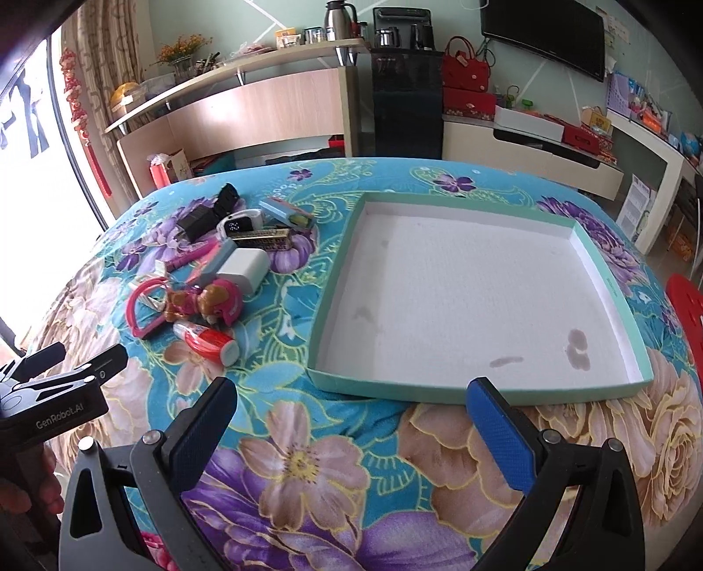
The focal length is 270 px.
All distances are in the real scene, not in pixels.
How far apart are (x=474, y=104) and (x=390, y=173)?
4.047 feet

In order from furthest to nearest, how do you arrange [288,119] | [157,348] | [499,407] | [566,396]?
[288,119] → [157,348] → [566,396] → [499,407]

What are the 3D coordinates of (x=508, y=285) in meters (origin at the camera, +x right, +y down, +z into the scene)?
(0.151, -0.016, 0.226)

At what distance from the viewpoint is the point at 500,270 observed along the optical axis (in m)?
0.24

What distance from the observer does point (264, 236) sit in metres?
0.29

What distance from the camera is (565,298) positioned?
207 mm

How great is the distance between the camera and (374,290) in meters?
0.24

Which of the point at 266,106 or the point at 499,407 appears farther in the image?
the point at 266,106

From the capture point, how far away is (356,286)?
0.790 feet

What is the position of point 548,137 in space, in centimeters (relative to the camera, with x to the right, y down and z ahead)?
(109.6, -90.7, 96.9)

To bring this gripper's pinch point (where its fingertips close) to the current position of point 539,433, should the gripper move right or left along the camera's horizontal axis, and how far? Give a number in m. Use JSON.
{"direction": "right", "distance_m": 0.059}

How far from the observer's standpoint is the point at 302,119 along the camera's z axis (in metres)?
1.22

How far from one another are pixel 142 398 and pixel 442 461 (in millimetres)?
244

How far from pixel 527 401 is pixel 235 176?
568 mm

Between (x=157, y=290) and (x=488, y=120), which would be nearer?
(x=157, y=290)

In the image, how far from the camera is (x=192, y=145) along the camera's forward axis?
1.31 metres

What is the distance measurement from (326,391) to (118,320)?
27.2cm

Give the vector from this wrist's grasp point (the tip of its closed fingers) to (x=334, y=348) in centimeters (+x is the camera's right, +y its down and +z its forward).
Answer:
(-1.3, -0.1, 7.1)

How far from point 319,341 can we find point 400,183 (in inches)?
11.23

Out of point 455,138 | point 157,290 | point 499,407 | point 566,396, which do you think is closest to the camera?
point 499,407

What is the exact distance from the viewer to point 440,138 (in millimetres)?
1076

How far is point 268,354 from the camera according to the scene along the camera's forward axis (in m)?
0.20

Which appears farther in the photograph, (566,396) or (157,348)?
(157,348)

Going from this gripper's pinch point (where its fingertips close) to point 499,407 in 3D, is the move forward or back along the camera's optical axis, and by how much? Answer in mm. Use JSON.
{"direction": "back", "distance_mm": 49}

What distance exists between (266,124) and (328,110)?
14.61 inches

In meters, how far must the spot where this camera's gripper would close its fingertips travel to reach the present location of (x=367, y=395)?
0.05

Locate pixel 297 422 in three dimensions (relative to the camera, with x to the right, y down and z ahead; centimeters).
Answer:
(-3.5, 8.1, 16.5)
